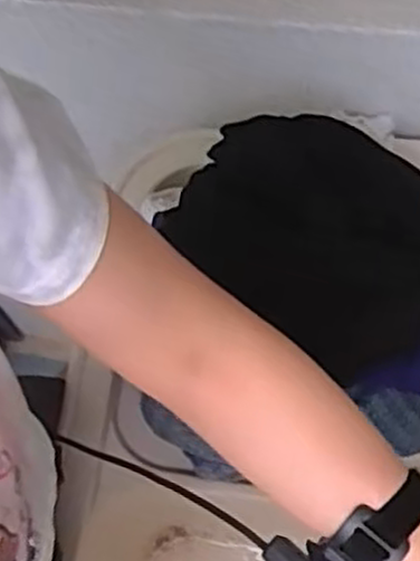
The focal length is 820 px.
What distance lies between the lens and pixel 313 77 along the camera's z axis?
78.4 cm

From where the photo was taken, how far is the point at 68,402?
2.478ft

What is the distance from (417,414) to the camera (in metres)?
0.73

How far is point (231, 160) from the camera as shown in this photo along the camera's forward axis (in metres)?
0.71

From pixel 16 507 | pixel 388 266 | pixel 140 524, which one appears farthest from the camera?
pixel 140 524

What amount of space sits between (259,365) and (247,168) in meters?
0.31

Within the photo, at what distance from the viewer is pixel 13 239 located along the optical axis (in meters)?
0.33

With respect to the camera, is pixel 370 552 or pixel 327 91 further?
pixel 327 91

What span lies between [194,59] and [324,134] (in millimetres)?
168

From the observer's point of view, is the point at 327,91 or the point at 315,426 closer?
the point at 315,426

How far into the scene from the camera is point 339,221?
68.3 cm

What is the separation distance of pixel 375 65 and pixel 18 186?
0.50 metres

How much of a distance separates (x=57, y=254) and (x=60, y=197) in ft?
0.08

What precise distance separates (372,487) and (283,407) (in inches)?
2.59

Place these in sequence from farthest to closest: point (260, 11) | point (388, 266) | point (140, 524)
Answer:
point (140, 524) → point (260, 11) → point (388, 266)

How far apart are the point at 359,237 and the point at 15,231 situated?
403 millimetres

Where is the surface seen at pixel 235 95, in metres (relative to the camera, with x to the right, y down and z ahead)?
(0.026, -0.183, 0.832)

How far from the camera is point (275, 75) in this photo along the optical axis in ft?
2.61

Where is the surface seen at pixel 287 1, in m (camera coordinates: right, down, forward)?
(0.070, -0.247, 0.742)

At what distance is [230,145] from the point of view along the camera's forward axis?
72.5cm

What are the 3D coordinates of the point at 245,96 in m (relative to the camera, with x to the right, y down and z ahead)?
(0.036, -0.182, 0.830)

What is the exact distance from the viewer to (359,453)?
1.420 ft

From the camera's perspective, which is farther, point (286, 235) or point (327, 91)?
point (327, 91)
